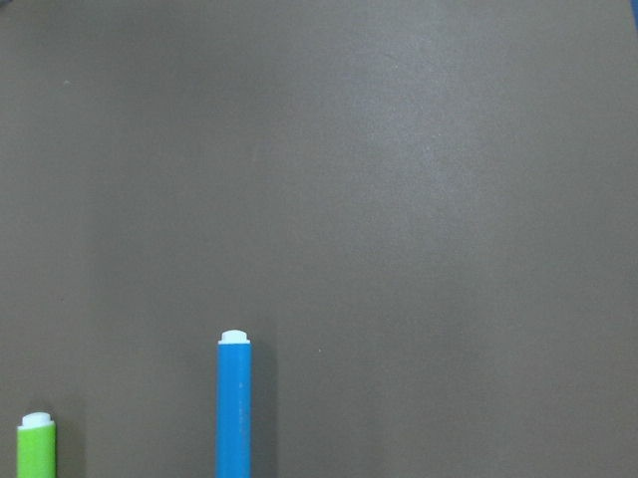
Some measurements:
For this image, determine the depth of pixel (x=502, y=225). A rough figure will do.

9 in.

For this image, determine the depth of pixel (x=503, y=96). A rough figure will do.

10 in.

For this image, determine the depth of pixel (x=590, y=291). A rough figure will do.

9 in.

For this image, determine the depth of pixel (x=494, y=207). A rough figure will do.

9 in.

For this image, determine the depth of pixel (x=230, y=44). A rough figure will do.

11 in.

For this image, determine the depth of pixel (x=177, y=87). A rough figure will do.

10 in.

